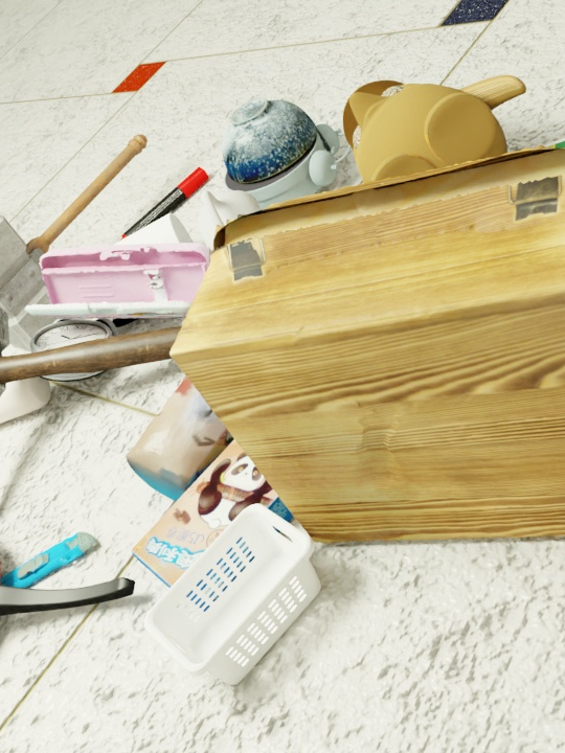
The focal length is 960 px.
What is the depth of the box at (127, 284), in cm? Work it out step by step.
Edge pixels: (42, 277), (205, 272)
True span across the line of sight ≈ 17.8 cm
Span in pixels = √((205 - 42)² + (277 - 272)²) = 163 px
Distance = focal length · true span / span in pixels = 960 · 17.8 / 163 = 104.8 cm
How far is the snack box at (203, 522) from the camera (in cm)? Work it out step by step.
Edge pixels: (264, 476), (160, 581)
True span across the line of sight ≈ 12.2 cm
Span in pixels = √((264 - 160)² + (581 - 476)²) = 148 px
Distance = focal length · true span / span in pixels = 960 · 12.2 / 148 = 79.1 cm
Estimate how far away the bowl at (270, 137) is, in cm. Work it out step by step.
Edge pixels: (226, 140), (315, 140)
True span across the line of sight ≈ 10.2 cm
Span in pixels = 315 - 226 = 89 px
Distance = focal length · true span / span in pixels = 960 · 10.2 / 89 = 110.0 cm
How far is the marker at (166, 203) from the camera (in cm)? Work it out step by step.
Edge pixels: (124, 239), (204, 169)
True span across the line of sight ≈ 14.0 cm
Span in pixels = √((204 - 124)² + (239 - 169)²) = 106 px
Distance = focal length · true span / span in pixels = 960 · 14.0 / 106 = 126.8 cm
